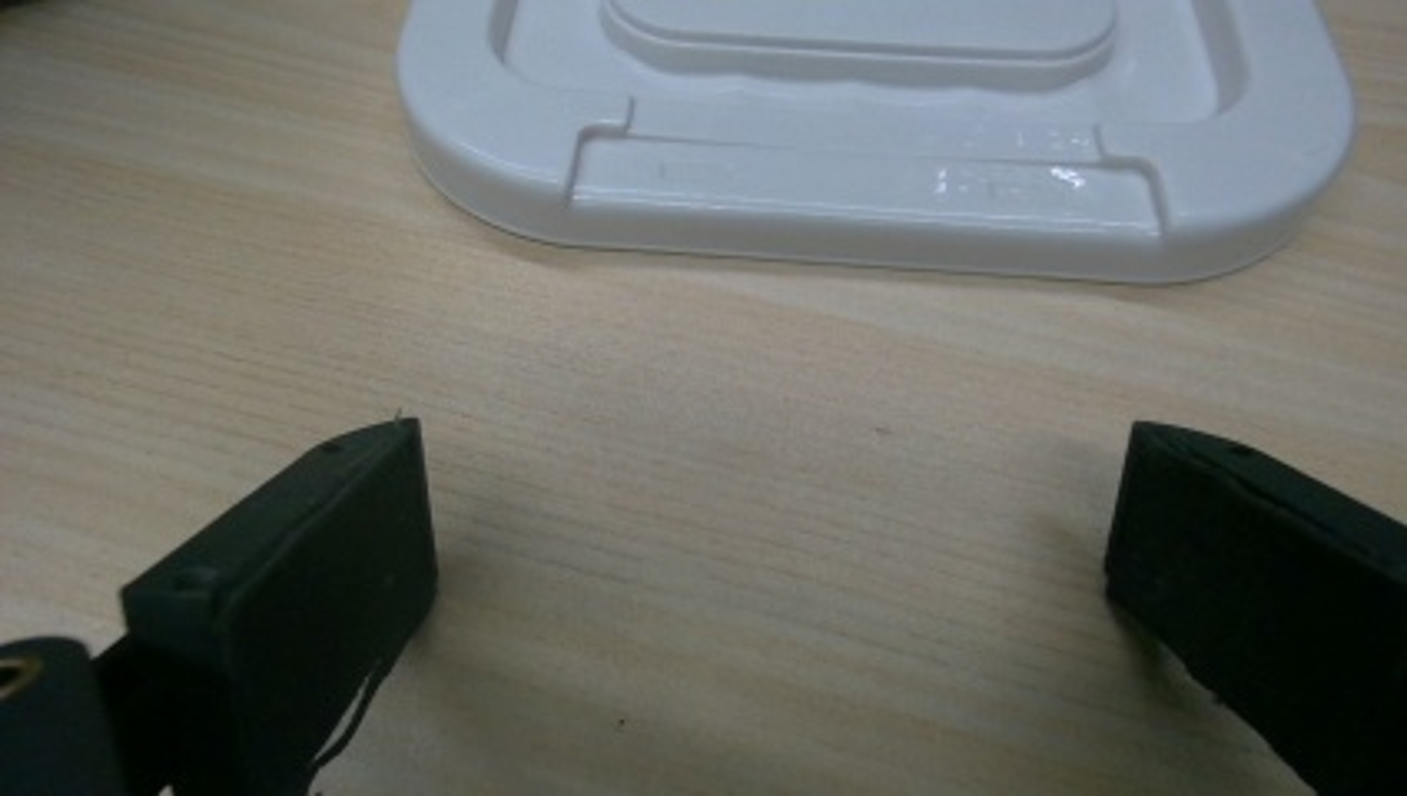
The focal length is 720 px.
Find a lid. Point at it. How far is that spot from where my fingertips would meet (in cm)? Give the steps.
Where the fingertips would meet: pixel (758, 453), depth ≈ 11.2 cm
Lid: pixel (864, 134), depth ≈ 12.5 cm
Ahead = object depth - fingertip depth = 12.5 - 11.2 = 1.3 cm
Right of the fingertips ≈ 1.9 cm
Down from the fingertips ≈ -5.4 cm
Distance = √(ahead² + right² + down²) = √(1.3² + 1.9² + (-5.4)²) = 5.9 cm
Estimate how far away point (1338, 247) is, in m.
0.12
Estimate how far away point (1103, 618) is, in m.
0.10
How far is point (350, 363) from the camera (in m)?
0.11
